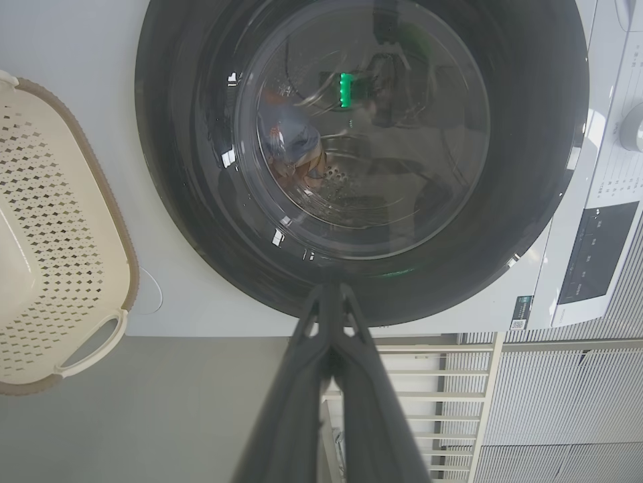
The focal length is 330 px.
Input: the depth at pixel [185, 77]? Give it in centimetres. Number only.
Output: 35.6
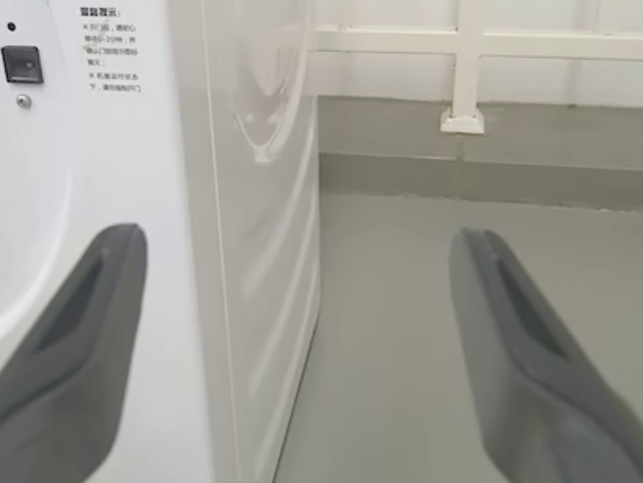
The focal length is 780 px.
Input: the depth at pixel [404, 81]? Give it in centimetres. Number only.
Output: 142.6
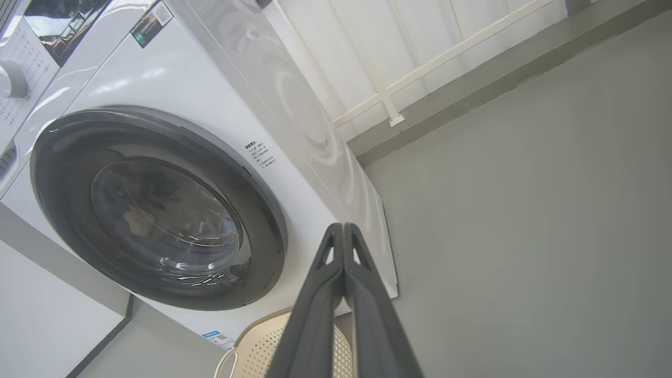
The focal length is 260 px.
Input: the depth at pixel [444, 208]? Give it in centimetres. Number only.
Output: 78.1
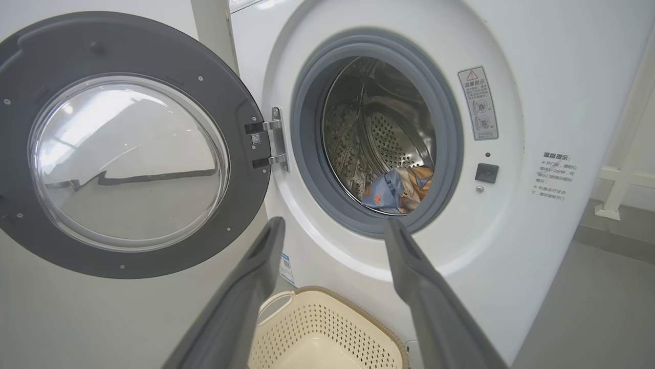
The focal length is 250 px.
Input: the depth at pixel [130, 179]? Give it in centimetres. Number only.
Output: 41.6
